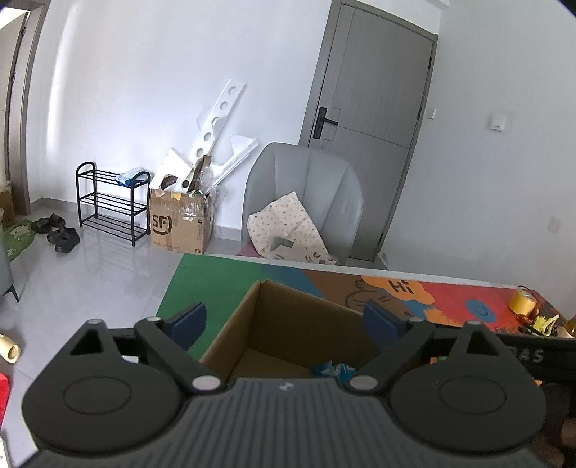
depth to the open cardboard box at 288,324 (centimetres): 27.3
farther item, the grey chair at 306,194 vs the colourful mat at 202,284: grey chair
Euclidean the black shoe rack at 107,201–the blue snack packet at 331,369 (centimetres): 223.1
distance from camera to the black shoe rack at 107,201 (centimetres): 183.4
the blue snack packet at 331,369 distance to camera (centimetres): 25.3
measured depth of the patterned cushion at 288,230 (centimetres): 101.9
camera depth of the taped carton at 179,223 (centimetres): 165.7
